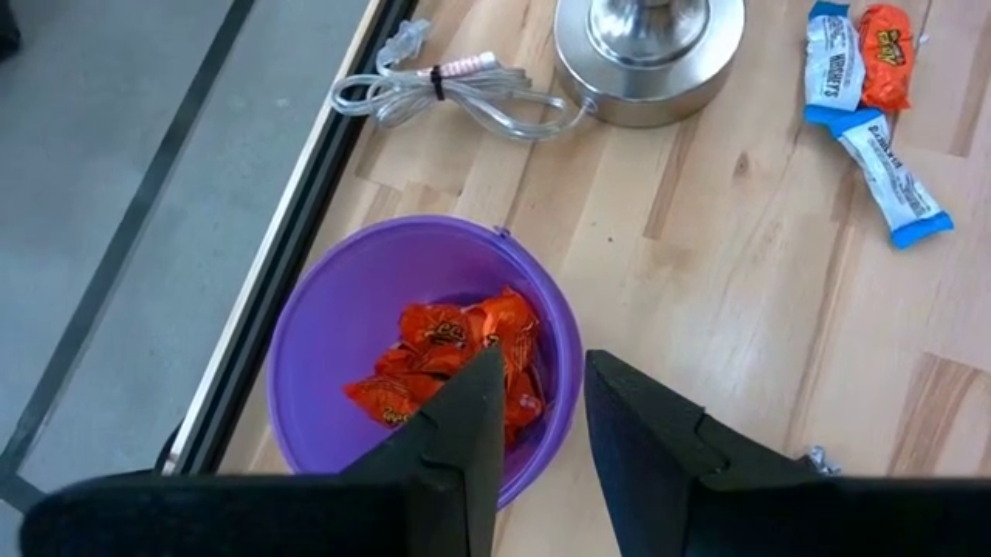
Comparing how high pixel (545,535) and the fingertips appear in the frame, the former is lower.
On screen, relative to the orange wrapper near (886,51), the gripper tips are lower.
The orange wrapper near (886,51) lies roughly 35.8 cm from the fingertips.
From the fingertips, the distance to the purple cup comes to 18.3 cm.
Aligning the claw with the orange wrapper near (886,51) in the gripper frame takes 23.7 cm right and 8.7 cm up.
